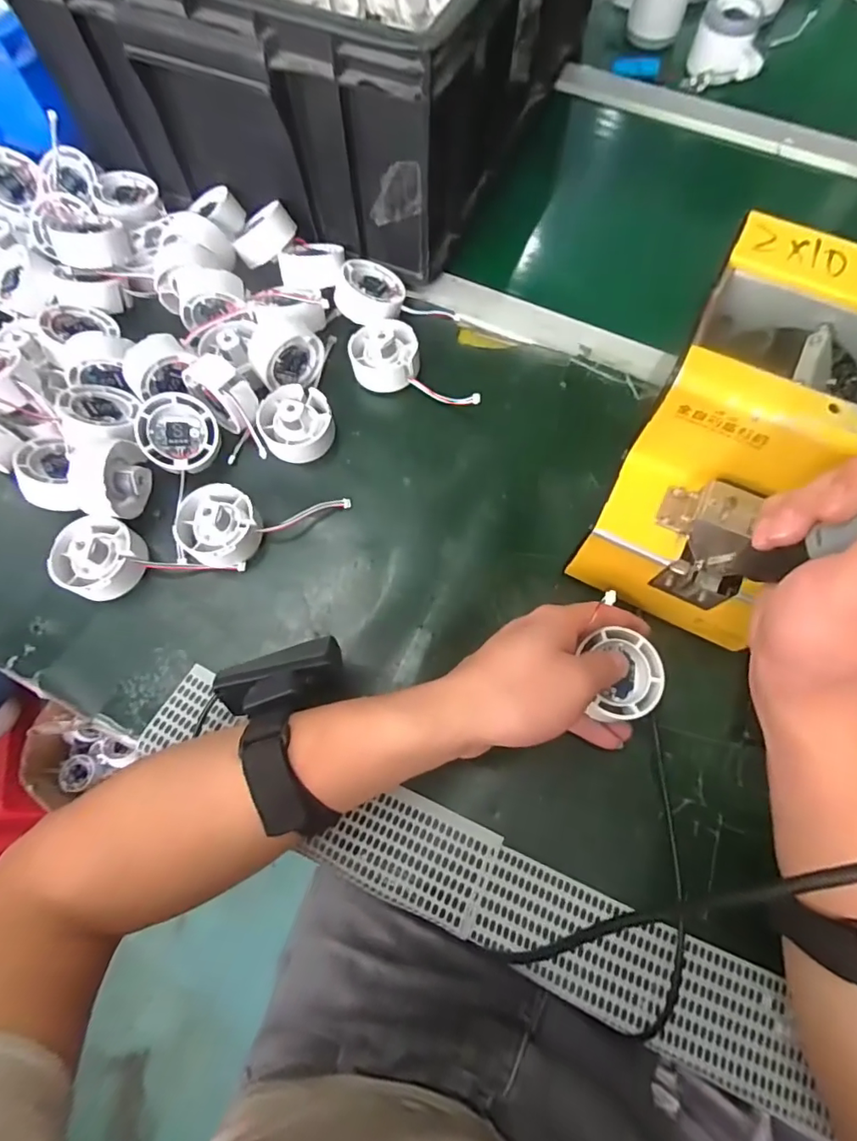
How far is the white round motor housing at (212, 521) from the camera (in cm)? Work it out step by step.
Opposite edges: (173, 527), (262, 527)
Actual size ~ 6.3 cm
Size in the image = 262 - 173 = 89 px
Focal length ~ 520 px
Depth = focal length * actual size / size in the image = 520 * 6.3 / 89 = 36.8 cm
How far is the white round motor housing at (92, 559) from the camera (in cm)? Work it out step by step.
Opposite edges: (47, 559), (149, 559)
Actual size ~ 7.0 cm
Size in the image = 149 - 47 = 102 px
Depth = focal length * actual size / size in the image = 520 * 7.0 / 102 = 35.7 cm
